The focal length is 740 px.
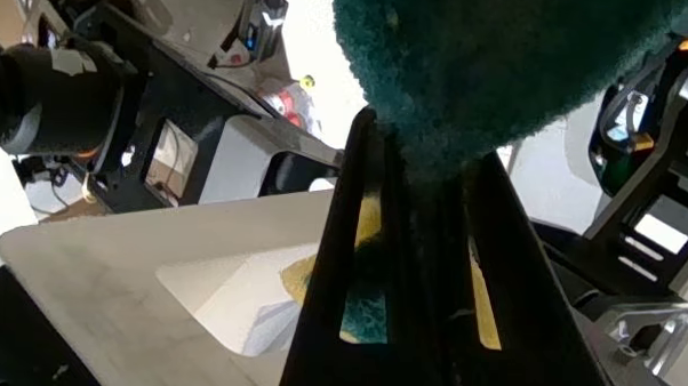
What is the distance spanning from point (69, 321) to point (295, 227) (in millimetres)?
154

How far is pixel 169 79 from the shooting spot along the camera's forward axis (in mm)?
567

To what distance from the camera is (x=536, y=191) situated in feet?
3.742

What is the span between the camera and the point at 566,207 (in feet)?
3.640

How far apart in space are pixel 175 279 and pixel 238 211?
7.9 centimetres

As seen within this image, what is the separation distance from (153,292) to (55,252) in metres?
0.041

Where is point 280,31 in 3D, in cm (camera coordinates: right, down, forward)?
(-16.2, -40.9, 183.9)

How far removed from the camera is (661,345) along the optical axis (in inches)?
28.06

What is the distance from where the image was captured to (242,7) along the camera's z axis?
1.888 meters

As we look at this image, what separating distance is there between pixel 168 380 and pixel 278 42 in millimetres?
1669

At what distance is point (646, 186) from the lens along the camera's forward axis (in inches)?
35.90

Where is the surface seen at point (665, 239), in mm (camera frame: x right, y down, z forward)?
(375, 53, 868)

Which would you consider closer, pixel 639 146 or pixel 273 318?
pixel 273 318

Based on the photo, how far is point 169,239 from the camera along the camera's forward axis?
33.3cm

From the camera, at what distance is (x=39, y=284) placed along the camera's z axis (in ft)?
0.880

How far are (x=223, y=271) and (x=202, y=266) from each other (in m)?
0.014

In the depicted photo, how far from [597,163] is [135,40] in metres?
0.695

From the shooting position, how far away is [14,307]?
0.260 m

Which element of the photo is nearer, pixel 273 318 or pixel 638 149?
pixel 273 318

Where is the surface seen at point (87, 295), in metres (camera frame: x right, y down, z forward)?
(-0.095, 0.037, 0.274)
